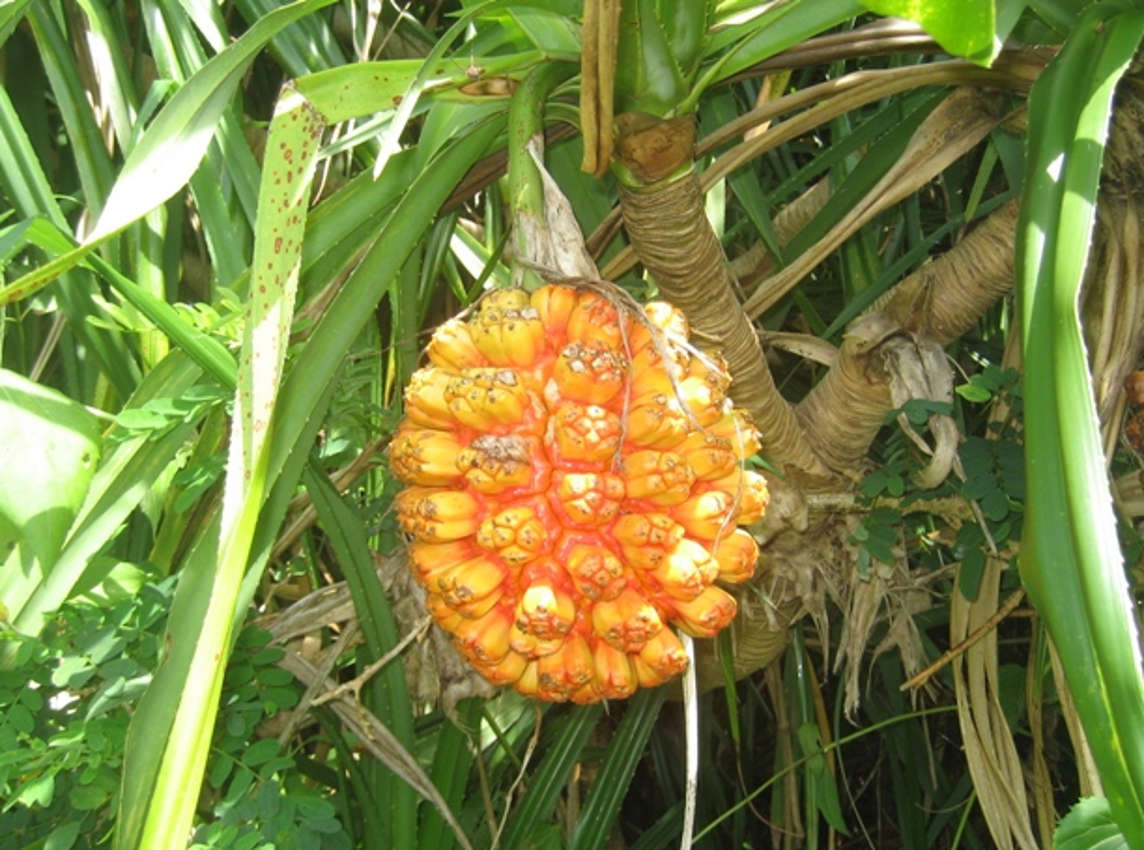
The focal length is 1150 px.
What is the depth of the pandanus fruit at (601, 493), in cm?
75.9
